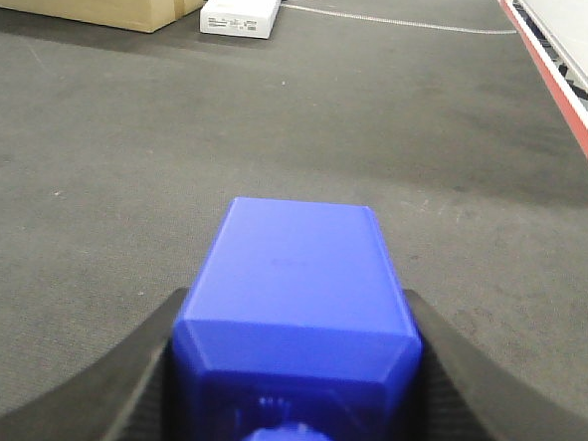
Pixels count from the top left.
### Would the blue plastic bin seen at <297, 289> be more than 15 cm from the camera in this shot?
no

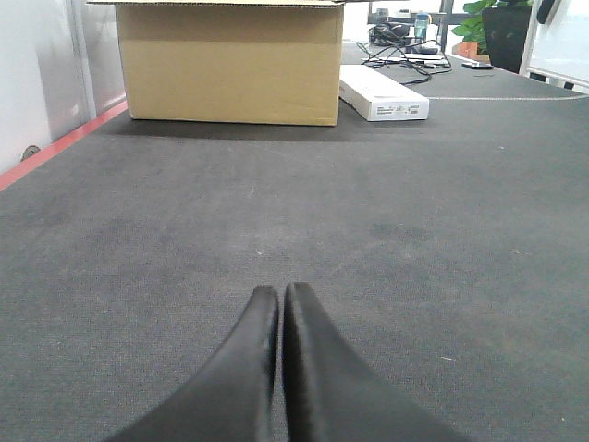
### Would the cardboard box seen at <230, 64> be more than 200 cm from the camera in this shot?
no

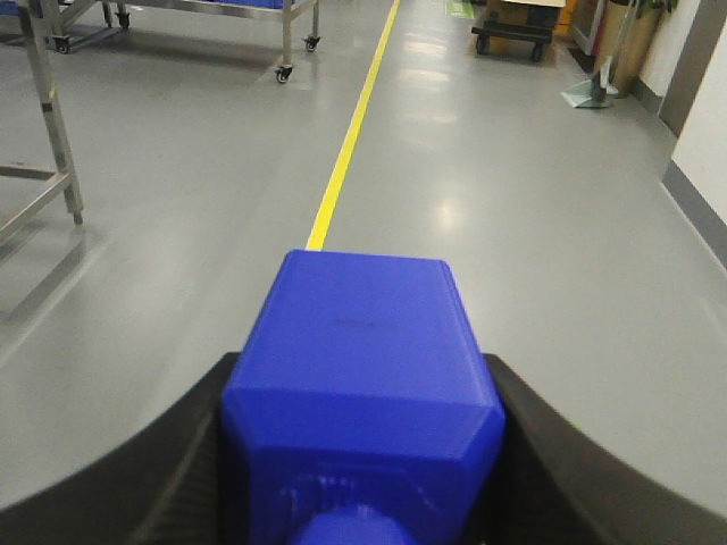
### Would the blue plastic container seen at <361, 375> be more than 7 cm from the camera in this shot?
yes

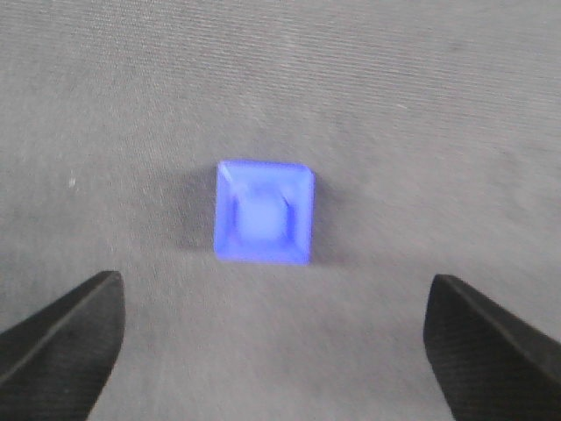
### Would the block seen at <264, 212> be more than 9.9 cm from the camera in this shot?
yes

